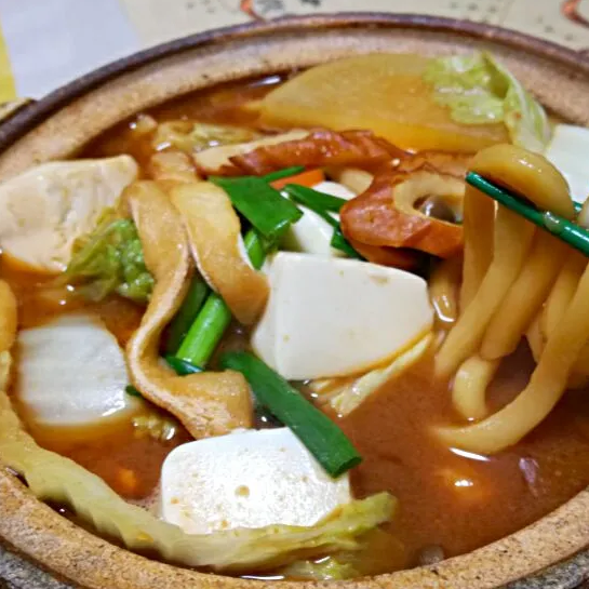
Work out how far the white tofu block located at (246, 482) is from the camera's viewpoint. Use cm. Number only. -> 26.3
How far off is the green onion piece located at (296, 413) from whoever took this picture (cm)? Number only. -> 27.7
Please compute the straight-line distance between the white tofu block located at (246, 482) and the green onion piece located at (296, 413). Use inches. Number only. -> 0.9
